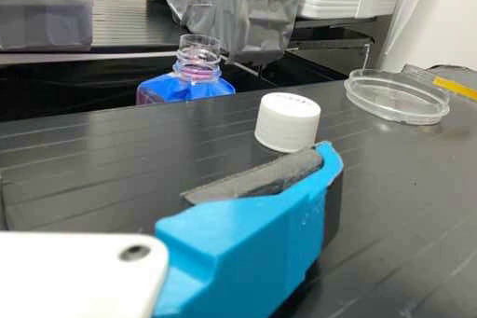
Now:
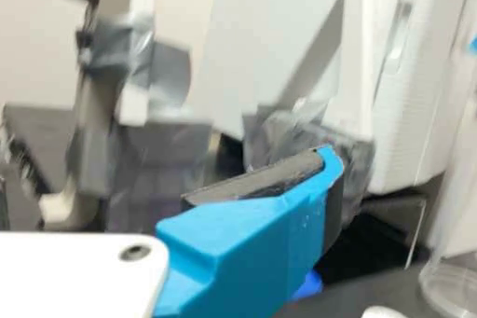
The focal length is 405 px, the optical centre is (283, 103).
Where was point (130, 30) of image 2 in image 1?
out of view
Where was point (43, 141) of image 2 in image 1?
out of view
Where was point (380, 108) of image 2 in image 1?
out of view
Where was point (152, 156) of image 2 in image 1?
out of view
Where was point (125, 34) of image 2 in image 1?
out of view
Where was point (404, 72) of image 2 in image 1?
out of view
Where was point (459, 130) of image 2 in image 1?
out of view
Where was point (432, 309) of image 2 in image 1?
[353, 105]
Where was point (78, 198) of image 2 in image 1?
out of view
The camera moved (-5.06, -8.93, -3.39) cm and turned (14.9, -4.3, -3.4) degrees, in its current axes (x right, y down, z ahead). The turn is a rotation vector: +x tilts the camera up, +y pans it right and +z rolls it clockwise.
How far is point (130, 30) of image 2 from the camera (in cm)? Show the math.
Match in image 1: out of view, so can't triangulate
Depth: about 33.2 cm
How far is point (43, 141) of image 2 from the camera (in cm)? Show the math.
Match in image 1: out of view, so can't triangulate
Depth: about 59.3 cm
